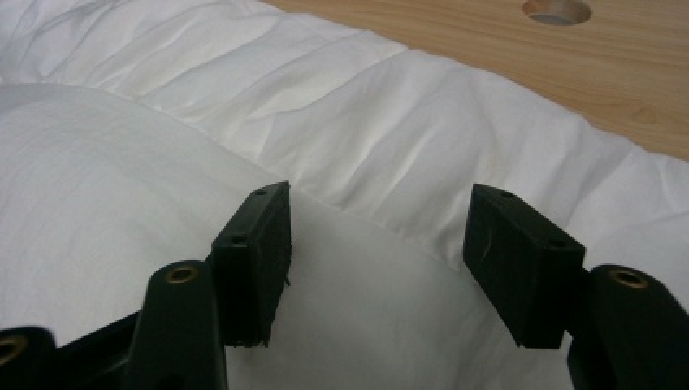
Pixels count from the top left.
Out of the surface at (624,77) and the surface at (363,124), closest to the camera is the surface at (363,124).
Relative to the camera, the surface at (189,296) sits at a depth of 6.0 centimeters.
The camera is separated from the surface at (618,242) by 13.5 centimeters.
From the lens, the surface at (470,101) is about 15.4 centimeters away.
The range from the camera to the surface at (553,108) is 15.7 centimeters.
